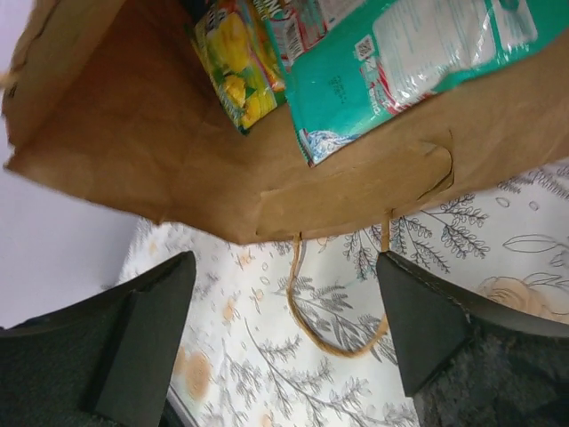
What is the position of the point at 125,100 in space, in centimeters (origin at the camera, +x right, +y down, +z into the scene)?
(-14.2, -10.2, 30.3)

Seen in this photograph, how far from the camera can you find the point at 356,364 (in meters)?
0.203

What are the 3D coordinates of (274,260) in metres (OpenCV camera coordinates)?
(-0.011, 0.034, 0.277)

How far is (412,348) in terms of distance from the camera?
0.111m

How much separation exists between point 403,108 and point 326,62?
7.1 cm

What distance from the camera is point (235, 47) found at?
31.3 centimetres

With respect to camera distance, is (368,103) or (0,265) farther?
(0,265)

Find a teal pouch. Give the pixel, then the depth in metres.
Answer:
[418, 53], 0.199 metres

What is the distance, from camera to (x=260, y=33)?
297mm

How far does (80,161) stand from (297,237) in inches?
6.94

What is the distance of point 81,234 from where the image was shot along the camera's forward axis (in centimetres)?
50.3

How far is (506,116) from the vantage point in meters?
0.175

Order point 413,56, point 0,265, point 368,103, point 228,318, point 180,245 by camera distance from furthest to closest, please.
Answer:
point 0,265 → point 180,245 → point 228,318 → point 368,103 → point 413,56

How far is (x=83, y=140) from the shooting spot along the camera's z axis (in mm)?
270

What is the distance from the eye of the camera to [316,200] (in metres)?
0.258

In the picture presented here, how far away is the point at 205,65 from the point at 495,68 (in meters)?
0.261

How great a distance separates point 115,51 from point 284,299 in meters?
0.263

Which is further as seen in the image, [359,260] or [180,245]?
[180,245]

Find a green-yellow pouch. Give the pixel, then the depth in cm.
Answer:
[233, 62], 31.5 cm
